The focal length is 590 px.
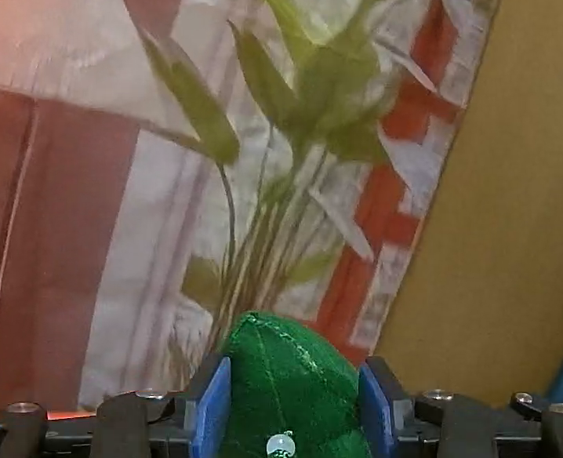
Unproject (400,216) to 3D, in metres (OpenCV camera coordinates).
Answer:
(0.144, -0.015, 0.702)

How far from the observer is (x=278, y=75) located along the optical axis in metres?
0.574

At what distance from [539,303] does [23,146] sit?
731mm

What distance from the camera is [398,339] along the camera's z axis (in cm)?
77.1

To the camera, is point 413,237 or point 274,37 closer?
point 274,37

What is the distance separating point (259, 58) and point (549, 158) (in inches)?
17.48

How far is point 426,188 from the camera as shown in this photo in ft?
2.305

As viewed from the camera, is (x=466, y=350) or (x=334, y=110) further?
(x=466, y=350)

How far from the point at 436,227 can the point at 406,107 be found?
0.546 feet

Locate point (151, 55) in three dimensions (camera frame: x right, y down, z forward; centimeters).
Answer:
(-12.0, -16.0, 51.7)

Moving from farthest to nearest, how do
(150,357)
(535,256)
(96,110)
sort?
(535,256) → (150,357) → (96,110)

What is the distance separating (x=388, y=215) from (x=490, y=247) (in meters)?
0.180

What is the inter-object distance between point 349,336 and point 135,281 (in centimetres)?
28.9

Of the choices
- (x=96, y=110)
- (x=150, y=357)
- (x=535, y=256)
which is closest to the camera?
(x=96, y=110)

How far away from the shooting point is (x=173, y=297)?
620mm

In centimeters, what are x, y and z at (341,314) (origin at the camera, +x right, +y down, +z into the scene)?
(7.4, 10.5, 71.9)

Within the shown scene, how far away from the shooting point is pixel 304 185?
24.97 inches

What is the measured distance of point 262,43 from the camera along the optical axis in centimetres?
55.5

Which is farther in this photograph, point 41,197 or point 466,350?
point 466,350

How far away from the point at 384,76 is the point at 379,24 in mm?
58

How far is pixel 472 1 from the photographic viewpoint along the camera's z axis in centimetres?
63.5

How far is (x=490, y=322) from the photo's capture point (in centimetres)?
81.2

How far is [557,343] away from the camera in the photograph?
84.8 centimetres
